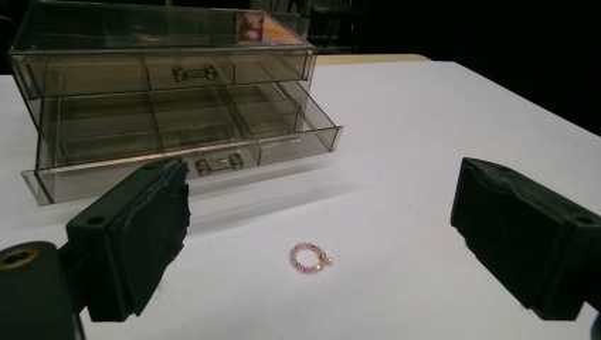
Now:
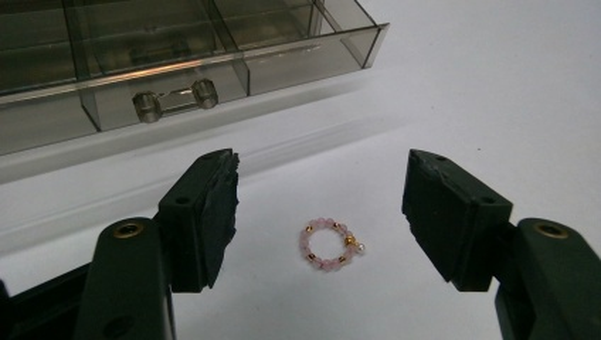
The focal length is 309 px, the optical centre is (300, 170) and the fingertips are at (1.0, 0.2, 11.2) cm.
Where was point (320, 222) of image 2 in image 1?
[303, 245]
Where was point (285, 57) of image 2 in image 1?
[279, 144]
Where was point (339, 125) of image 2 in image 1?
[315, 188]
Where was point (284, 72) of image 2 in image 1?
[280, 152]
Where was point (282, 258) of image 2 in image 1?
[278, 265]
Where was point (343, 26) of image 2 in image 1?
[317, 126]
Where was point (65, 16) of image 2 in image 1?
[149, 117]
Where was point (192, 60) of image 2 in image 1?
[220, 143]
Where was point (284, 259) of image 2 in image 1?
[279, 266]
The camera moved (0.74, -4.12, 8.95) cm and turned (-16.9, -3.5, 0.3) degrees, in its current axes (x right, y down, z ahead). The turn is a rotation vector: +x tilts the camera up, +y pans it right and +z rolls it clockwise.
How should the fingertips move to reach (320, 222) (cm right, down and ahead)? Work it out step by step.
In image 1: (303, 245)
Lens distortion: small
Without the rotation = (303, 245) rotated by (16.9, 3.5, -0.3) degrees = (322, 152)
Shift in y = 152 - 222 = -70 px
Pixels from centre = 152 - 170 = -18 px
Depth = (focal length * move down - pixels from centre * move ahead) / shift = (309 * (-4.12) - (-18) * 8.95) / (-70) = (-1273.08 - (-161.1)) / (-70) = -1111.98 / (-70) = 15.9 cm
Right of the camera = (x - centre x) * depth / focal length = (320 - 300) * 15.9 / 309 = 1.0 cm
Down from the camera = (y - centre y) * depth / focal length = (222 - 170) * 15.9 / 309 = 2.7 cm
From the fingertips = (right, down, depth) - fingertips = (1.0, 2.7, 15.9) - (1.0, 0.2, 11.2) = (0.0, 2.5, 4.7) cm
Is that point where the fingertips would close? no
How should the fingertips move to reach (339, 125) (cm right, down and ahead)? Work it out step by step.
In image 1: (315, 188)
Lens distortion: small
Without the rotation = (315, 188) rotated by (16.9, 3.5, -0.3) degrees = (335, 95)
Shift in y = 95 - 125 = -30 px
Pixels from centre = 95 - 170 = -75 px
Depth = (focal length * move down - pixels from centre * move ahead) / shift = (309 * (-4.12) - (-75) * 8.95) / (-30) = (-1273.08 - (-671.25)) / (-30) = -601.83 / (-30) = 20.1 cm
Right of the camera = (x - centre x) * depth / focal length = (339 - 300) * 20.1 / 309 = 2.5 cm
Down from the camera = (y - centre y) * depth / focal length = (125 - 170) * 20.1 / 309 = -2.9 cm
From the fingertips = (right, down, depth) - fingertips = (2.5, -2.9, 20.1) - (1.0, 0.2, 11.2) = (1.5, -3.1, 8.9) cm
Is that point where the fingertips would close? no
